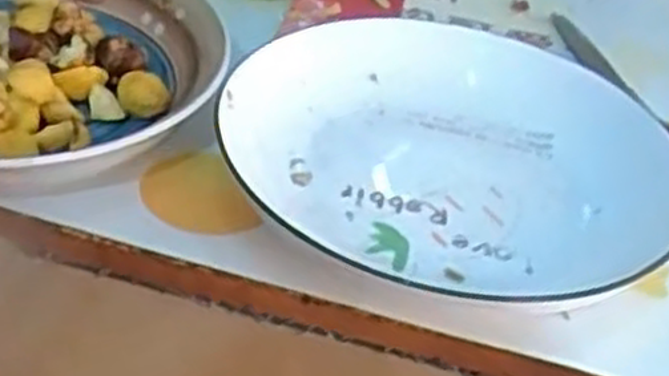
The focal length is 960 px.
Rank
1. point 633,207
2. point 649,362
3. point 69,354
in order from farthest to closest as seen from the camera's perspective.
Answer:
point 69,354 → point 633,207 → point 649,362

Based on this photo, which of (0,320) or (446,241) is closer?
(446,241)

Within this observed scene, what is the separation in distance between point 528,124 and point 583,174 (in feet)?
0.141

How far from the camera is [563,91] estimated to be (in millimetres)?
470

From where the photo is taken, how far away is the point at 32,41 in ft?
1.424

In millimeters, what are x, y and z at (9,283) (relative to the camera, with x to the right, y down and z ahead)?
(-318, 94, 934)

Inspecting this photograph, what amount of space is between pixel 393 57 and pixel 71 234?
7.41 inches

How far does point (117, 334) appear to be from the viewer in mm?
931

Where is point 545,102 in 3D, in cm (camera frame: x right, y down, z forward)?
(10.3, -4.1, 47.1)

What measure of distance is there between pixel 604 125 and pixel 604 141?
0.010 metres

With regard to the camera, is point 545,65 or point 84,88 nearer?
point 84,88

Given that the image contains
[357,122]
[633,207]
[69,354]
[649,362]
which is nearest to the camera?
[649,362]

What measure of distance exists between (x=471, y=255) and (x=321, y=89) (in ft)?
0.399

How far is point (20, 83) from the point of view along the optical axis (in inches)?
15.90

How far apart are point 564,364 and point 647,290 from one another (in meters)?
0.058

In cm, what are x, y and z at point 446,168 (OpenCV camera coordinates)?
(5.0, -0.9, 43.5)

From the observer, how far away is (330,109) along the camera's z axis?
0.457m

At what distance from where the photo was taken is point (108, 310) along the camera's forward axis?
940 mm

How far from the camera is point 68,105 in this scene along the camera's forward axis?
0.412 metres

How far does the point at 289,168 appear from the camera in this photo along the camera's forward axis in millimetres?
422

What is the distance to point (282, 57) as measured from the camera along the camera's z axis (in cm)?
46.1

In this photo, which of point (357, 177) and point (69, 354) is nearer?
point (357, 177)

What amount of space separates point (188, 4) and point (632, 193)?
22.9cm
